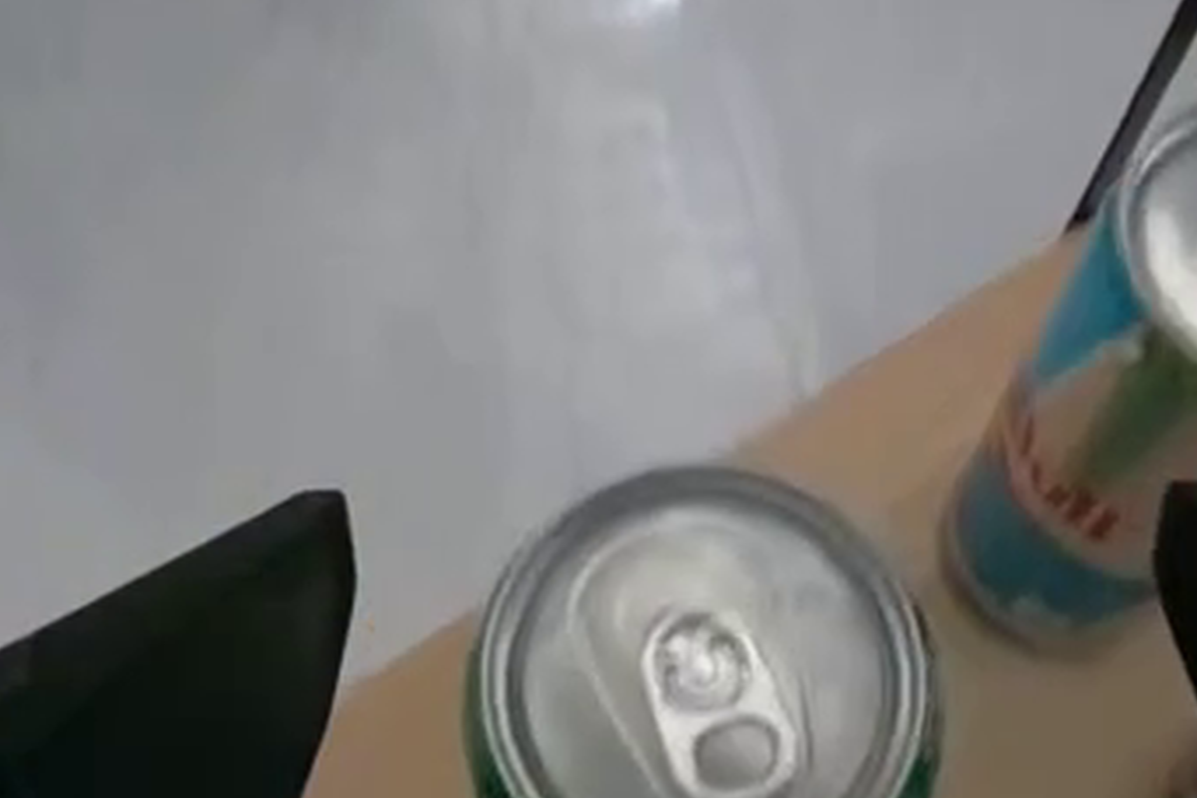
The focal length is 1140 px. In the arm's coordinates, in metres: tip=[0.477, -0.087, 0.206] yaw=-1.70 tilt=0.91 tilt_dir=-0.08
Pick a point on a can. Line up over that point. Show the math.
Can: at (705, 729)
Going straight down, the gripper lands at: (757, 673)
Gap right in the picture ≈ -0.007 m
Gap up in the picture ≈ -0.007 m
Picture right, in the arm's axes = (cos(yaw), sin(yaw)) = (cos(-1.70), sin(-1.70)) = (-0.129, -0.992)
Picture up, in the arm's axes = (-sin(yaw), cos(yaw)) = (0.992, -0.129)
Move = gap right × picture right + gap up × picture up = -0.007 × (-0.129, -0.992) + (-0.007) × (0.992, -0.129) = (-0.006, 0.008) m
Goal = tip + move = (0.477, -0.087) + (-0.006, 0.008) = (0.471, -0.079) m
Distance to move = √((-0.006)² + 0.008²) = 0.010 m
Lined up before moving (within 0.02 m)? 0.010 < 0.02, so yes
